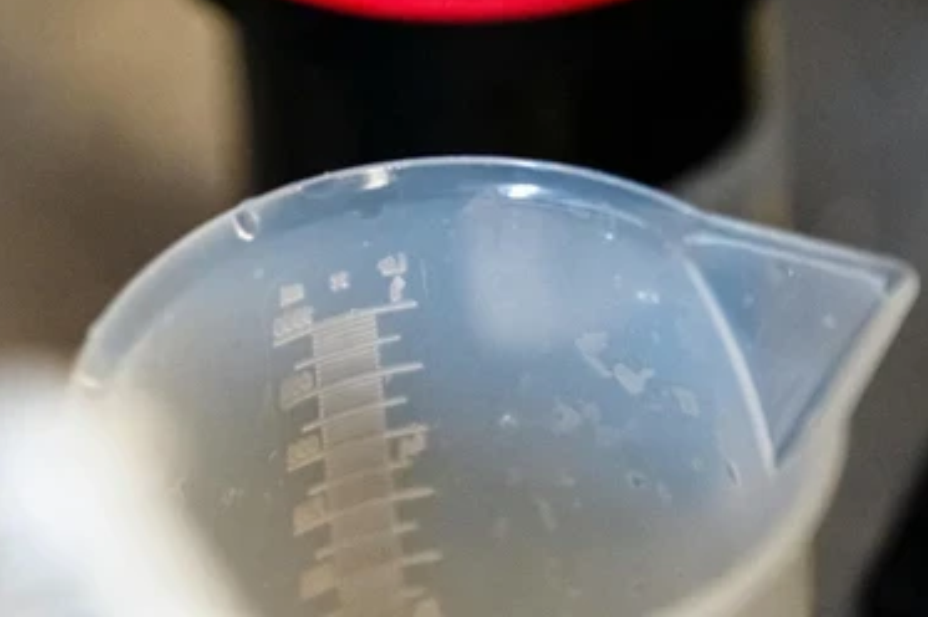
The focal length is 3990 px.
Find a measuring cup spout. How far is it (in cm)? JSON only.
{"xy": [799, 322], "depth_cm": 81.5}
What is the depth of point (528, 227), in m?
0.84
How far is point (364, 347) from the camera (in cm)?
85.2
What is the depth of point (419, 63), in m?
0.97
